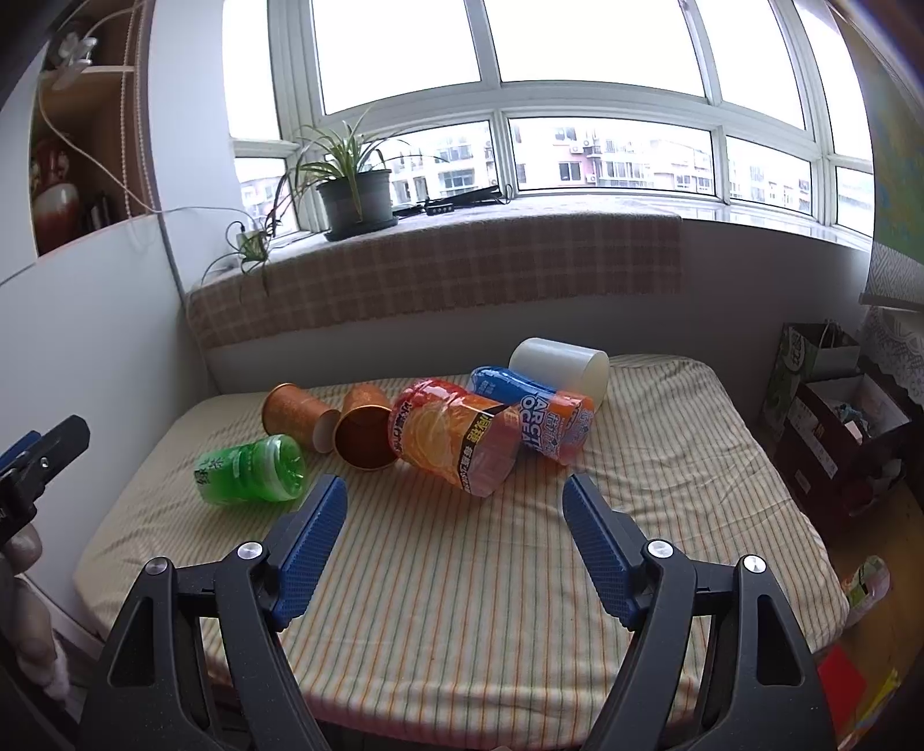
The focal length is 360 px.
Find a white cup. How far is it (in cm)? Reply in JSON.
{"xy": [563, 366], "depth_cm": 33.9}
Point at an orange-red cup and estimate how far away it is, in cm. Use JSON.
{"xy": [361, 434], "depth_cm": 34.7}
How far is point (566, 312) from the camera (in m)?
0.531
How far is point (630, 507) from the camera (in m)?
0.253
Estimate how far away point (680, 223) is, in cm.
43.2
